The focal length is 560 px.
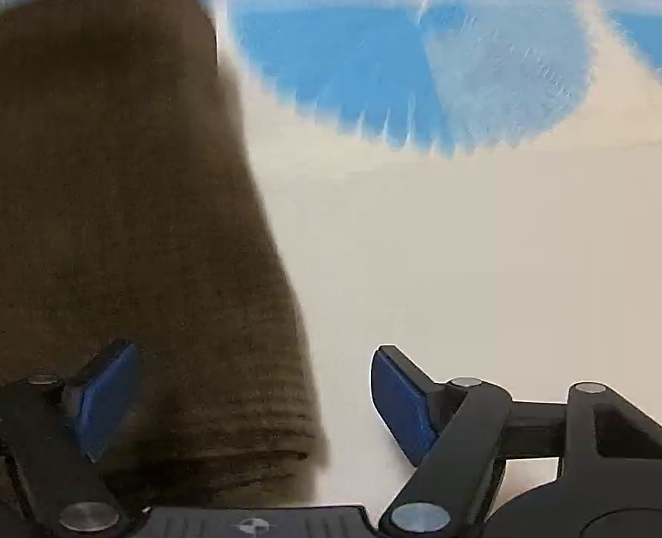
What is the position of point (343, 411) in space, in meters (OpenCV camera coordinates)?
(0.005, 0.053, 0.206)

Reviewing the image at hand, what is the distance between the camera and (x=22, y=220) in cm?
18.9

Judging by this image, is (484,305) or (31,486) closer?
(31,486)

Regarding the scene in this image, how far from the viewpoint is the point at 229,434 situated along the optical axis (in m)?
0.169

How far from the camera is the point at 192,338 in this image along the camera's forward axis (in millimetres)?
180

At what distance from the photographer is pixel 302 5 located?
0.335m

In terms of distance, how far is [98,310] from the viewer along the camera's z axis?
0.594ft

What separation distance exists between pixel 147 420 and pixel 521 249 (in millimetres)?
180

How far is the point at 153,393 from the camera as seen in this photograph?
170 mm

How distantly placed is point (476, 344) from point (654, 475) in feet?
0.536

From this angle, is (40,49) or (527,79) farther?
(527,79)

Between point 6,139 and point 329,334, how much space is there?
0.156 m

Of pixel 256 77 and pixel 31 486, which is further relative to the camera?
pixel 256 77

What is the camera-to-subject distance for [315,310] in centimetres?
23.0

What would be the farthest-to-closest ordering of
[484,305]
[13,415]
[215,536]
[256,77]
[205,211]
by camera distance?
[256,77]
[484,305]
[205,211]
[13,415]
[215,536]

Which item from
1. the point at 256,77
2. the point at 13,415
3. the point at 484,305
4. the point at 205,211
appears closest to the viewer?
the point at 13,415

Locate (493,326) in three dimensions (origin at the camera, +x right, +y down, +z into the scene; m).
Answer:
(0.070, 0.025, 0.232)

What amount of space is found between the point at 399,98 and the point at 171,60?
0.435 feet

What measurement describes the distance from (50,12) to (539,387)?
272mm

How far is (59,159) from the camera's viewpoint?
0.649ft

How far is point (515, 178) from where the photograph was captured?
274 mm

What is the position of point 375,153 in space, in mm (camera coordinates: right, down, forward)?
(23, -57, 275)

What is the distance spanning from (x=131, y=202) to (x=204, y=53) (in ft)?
0.261
